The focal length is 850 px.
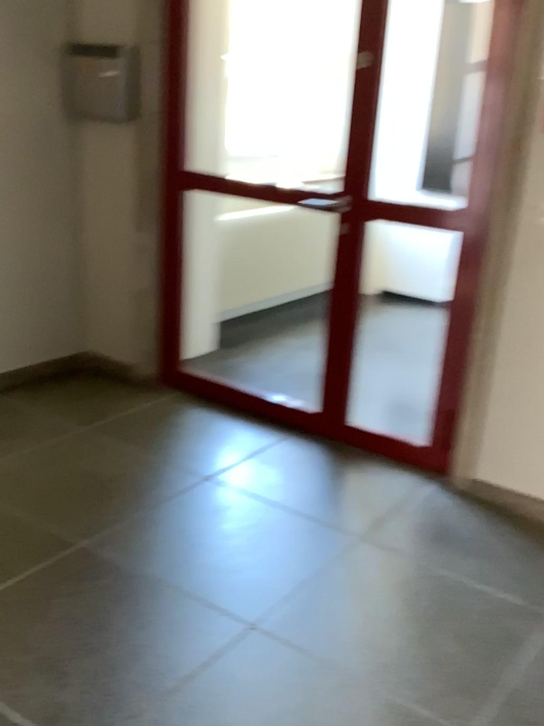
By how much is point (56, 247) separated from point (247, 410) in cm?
131

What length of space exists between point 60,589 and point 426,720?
3.81 ft

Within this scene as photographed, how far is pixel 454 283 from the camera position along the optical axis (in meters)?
3.30

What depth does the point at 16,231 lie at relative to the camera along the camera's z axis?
4.11 metres

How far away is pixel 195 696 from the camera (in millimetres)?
2197

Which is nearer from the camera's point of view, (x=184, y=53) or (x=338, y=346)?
(x=338, y=346)

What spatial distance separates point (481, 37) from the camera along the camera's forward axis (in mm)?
3083

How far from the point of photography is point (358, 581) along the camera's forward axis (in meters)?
2.77

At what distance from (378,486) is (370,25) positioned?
5.95 feet

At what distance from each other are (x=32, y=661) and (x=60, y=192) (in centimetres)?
269

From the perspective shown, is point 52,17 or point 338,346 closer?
point 338,346

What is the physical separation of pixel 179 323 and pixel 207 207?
63 cm

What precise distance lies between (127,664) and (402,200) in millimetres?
2091

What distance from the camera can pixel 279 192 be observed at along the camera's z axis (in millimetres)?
3815

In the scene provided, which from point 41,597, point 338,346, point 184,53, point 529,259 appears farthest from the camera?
point 184,53

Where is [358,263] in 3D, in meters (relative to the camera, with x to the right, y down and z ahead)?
(0.37, -0.42, 3.61)

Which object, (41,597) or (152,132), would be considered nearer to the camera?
(41,597)

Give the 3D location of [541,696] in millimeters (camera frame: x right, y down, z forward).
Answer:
(730, 904, 2280)

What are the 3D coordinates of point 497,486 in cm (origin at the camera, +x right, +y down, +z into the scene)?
(90, 49, 340)

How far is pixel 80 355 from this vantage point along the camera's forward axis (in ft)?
14.8

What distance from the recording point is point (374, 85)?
339 cm

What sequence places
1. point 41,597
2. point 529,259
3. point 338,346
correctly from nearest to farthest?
point 41,597 → point 529,259 → point 338,346

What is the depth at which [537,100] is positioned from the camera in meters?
3.03
